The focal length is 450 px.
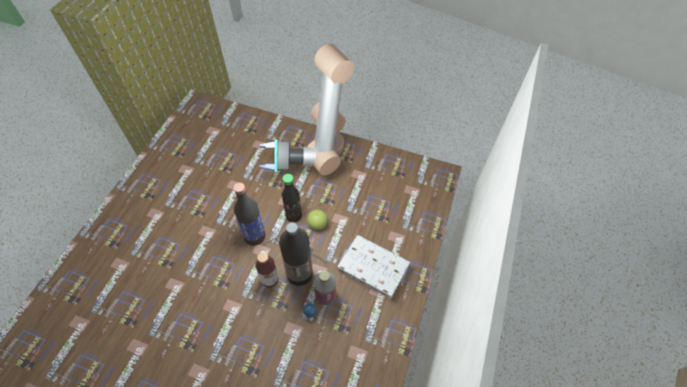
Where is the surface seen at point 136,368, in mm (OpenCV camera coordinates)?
(-604, 510, 1301)

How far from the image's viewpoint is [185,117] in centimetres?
184.6

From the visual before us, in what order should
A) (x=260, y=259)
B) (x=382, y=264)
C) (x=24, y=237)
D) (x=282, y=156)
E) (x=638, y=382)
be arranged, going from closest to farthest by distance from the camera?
1. (x=260, y=259)
2. (x=382, y=264)
3. (x=282, y=156)
4. (x=638, y=382)
5. (x=24, y=237)

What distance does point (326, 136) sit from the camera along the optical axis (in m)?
1.52

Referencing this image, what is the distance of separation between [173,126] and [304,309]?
3.164ft

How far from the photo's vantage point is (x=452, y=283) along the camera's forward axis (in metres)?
1.55

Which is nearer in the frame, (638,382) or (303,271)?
(303,271)

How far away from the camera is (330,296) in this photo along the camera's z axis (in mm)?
1366

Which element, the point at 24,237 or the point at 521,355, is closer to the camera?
the point at 521,355

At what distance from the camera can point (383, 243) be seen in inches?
60.49

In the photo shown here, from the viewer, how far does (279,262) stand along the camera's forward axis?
4.898 feet

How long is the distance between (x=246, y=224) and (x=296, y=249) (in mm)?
241

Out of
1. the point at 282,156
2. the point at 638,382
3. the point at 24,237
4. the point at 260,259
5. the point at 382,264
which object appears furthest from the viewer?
the point at 24,237

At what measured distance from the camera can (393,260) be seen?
146.6cm

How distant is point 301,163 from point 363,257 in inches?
15.65

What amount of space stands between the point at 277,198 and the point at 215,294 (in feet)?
1.33

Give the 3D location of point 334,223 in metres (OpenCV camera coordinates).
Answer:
(-0.031, 0.107, 1.577)

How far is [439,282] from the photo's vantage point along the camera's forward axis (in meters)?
2.07

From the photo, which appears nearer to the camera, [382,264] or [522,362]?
[382,264]

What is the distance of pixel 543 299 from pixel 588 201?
2.214 feet

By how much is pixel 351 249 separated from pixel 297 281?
8.30 inches

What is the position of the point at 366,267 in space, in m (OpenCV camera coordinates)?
(0.074, 0.241, 1.451)

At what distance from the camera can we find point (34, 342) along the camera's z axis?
1338 millimetres
